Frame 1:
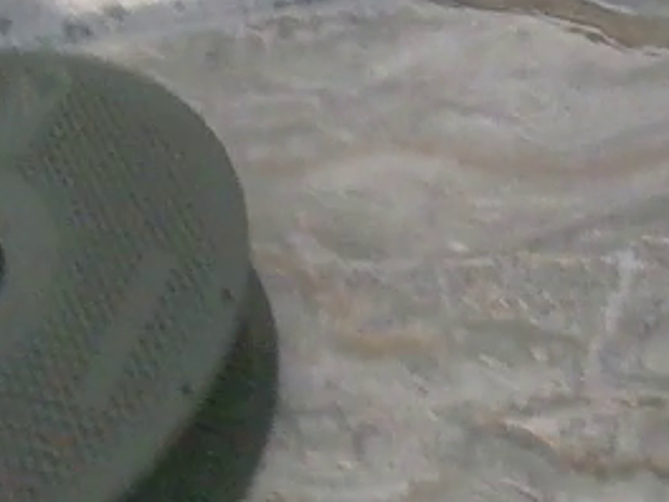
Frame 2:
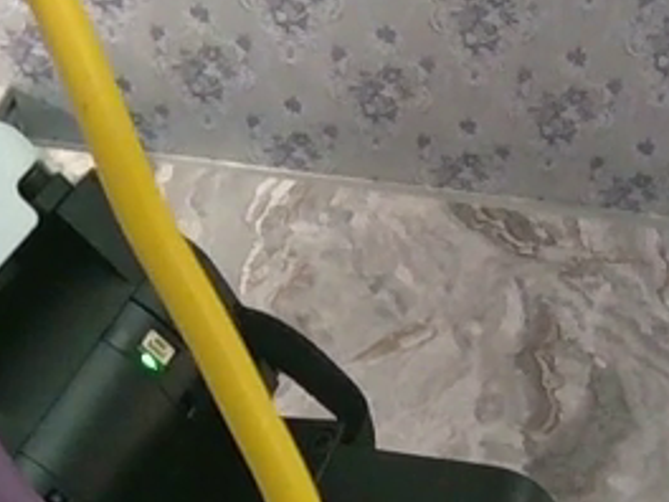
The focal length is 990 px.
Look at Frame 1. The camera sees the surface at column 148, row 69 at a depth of 43.7 centimetres.
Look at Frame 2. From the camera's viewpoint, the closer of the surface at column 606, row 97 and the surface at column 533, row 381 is the surface at column 533, row 381.
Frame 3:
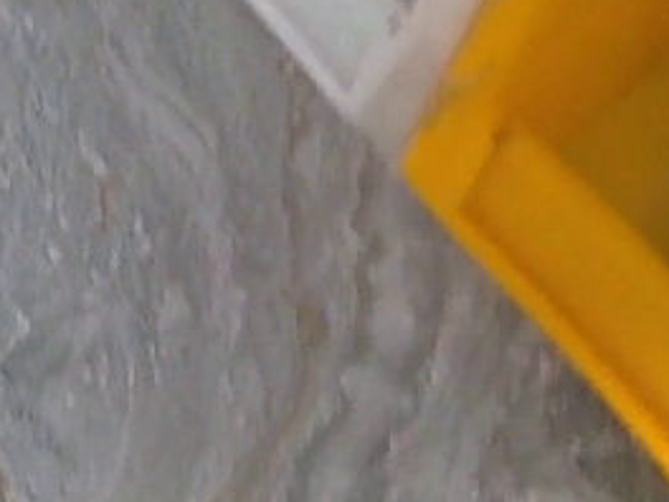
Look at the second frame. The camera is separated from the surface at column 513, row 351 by 54.0 centimetres.
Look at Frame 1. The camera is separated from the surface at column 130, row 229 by 29.2 centimetres.
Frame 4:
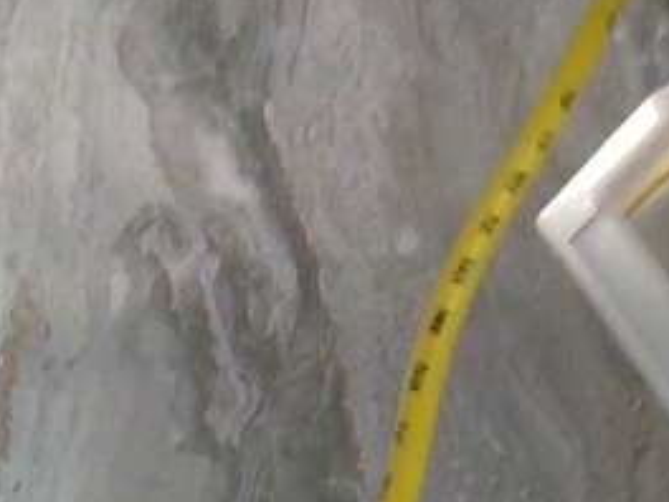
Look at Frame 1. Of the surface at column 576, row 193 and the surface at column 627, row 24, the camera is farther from the surface at column 627, row 24.
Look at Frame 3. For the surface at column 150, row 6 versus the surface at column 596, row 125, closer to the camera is the surface at column 596, row 125.
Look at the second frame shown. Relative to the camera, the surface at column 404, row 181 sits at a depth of 69.3 centimetres.
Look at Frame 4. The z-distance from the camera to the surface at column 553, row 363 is 36.6 centimetres.
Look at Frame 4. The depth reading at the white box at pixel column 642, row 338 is 33.0 centimetres.
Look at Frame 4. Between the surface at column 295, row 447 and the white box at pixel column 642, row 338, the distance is 13.1 centimetres.
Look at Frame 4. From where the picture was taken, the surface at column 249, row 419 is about 37.3 centimetres away.
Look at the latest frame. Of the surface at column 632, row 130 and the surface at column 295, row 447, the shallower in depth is the surface at column 632, row 130.
